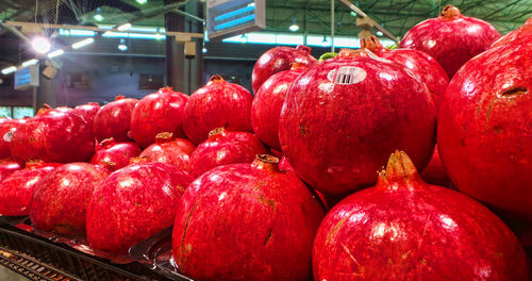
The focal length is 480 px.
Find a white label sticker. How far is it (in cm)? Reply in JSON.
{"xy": [347, 75], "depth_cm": 32.5}
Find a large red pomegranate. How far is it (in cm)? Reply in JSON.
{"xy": [354, 121], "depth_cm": 31.3}
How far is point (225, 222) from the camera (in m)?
0.321
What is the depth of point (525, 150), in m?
0.259
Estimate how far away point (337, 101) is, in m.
0.317
